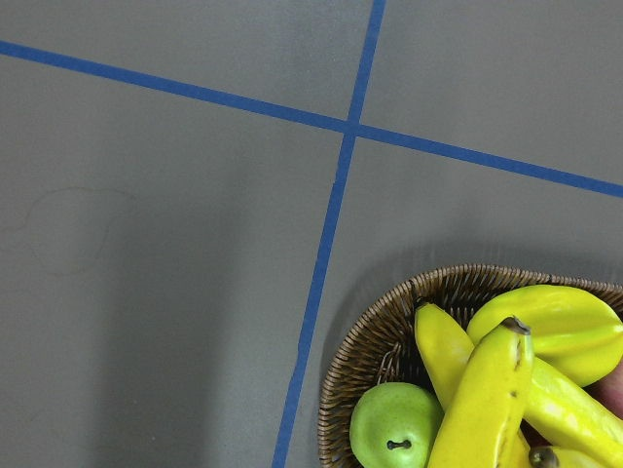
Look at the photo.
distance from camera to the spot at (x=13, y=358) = 0.342 m
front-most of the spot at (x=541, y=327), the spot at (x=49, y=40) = The spot at (x=541, y=327)
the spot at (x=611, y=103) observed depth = 0.374 m
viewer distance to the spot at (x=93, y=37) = 0.349 m
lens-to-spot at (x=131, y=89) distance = 0.350 m
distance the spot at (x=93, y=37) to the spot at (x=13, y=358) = 0.255 m
